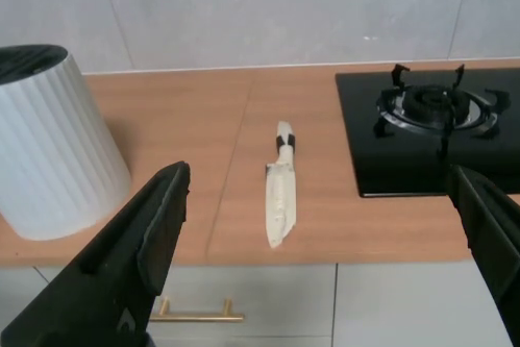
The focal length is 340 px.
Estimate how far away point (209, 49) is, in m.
0.85
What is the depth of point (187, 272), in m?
0.45
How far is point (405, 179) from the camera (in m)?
0.45
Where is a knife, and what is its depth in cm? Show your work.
Position in the image: (280, 176)
Edges: (266, 184), (295, 184)
Apparent size = 295 - 266 = 29 px
True size: about 3.8 cm
Distance = focal length * true size / apparent size = 340 * 3.8 / 29 = 44.6 cm
